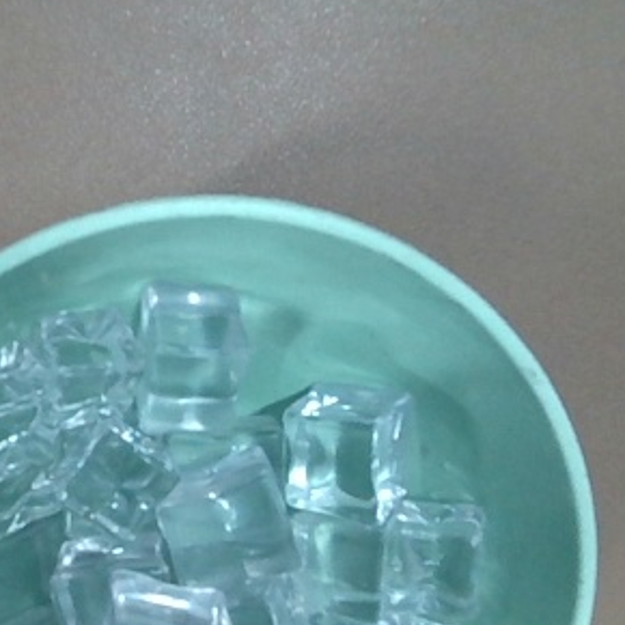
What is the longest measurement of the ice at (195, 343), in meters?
~0.029 m

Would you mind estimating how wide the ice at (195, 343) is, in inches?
~0.8 in

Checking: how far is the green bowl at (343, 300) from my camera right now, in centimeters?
~15.5 cm

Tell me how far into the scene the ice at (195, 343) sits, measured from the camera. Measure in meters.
~0.164 m

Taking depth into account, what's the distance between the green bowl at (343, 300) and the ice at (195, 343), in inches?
~1.2 in

